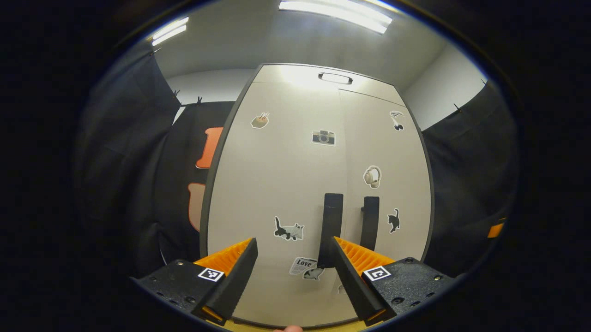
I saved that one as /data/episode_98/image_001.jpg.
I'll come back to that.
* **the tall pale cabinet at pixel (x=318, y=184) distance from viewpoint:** 26.2 cm.
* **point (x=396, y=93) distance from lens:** 39.2 cm.
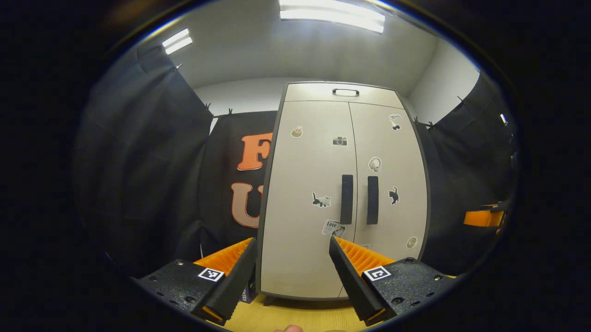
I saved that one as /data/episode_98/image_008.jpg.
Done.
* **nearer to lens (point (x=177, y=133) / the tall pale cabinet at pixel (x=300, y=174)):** The tall pale cabinet at pixel (x=300, y=174).
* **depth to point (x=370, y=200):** 34.0 cm.
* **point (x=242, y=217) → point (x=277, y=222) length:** 61.5 cm.
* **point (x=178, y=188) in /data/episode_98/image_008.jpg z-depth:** 66.2 cm.
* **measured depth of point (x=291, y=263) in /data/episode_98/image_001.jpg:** 20.9 cm.
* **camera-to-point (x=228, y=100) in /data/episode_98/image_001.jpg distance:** 91.3 cm.
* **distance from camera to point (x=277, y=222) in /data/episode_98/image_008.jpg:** 38.3 cm.
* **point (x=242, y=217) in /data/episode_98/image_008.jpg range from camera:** 88.4 cm.
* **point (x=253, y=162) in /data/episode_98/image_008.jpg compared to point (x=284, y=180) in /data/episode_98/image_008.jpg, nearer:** Point (x=284, y=180) in /data/episode_98/image_008.jpg.
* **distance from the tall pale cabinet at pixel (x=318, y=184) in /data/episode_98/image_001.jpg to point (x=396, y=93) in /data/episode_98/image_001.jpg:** 51.6 cm.
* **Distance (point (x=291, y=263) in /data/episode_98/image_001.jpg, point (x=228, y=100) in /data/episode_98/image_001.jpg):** 114.6 cm.
